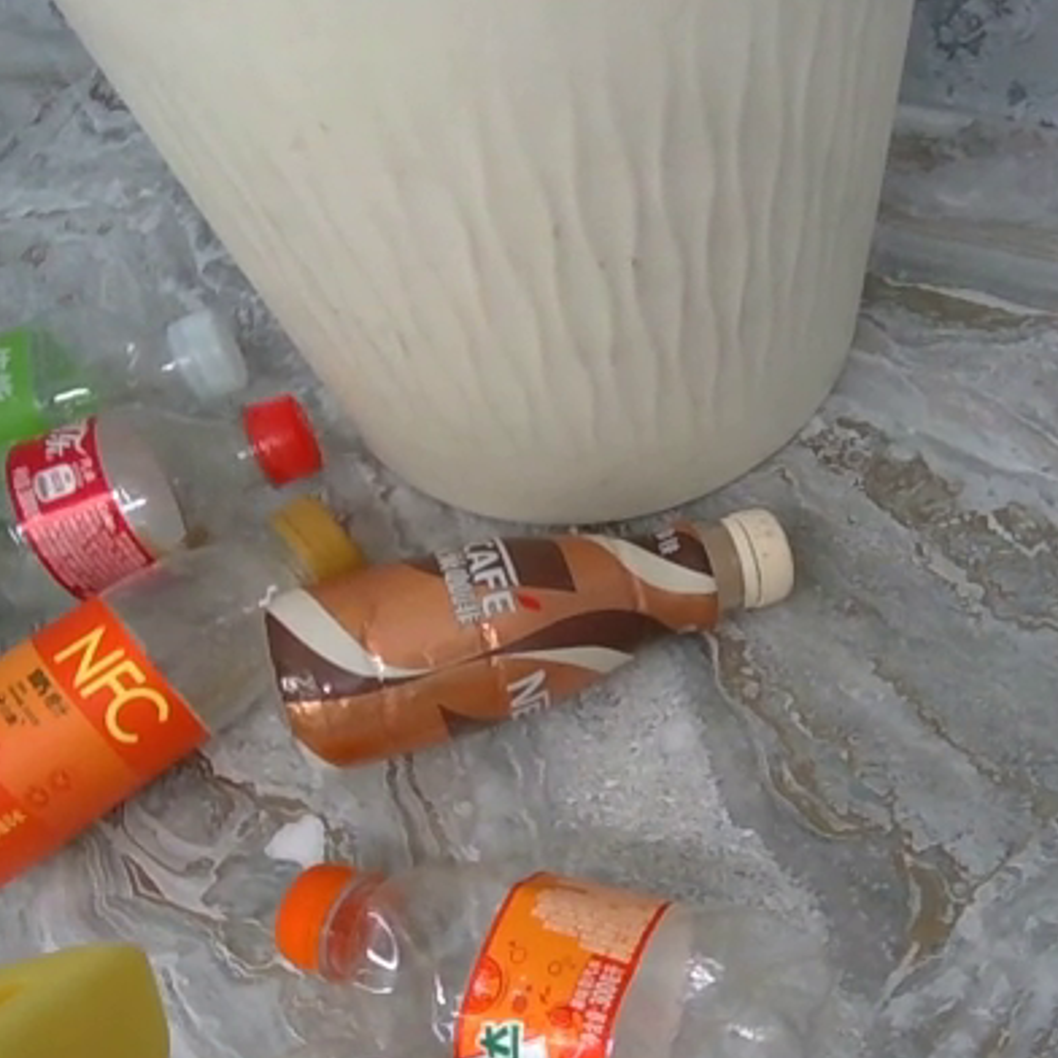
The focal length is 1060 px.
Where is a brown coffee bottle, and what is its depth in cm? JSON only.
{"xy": [516, 635], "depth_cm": 31.2}
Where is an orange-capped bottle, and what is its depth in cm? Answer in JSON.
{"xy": [570, 991], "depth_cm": 25.7}
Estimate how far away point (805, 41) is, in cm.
24.4
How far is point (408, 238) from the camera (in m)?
0.260
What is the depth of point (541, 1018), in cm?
25.5
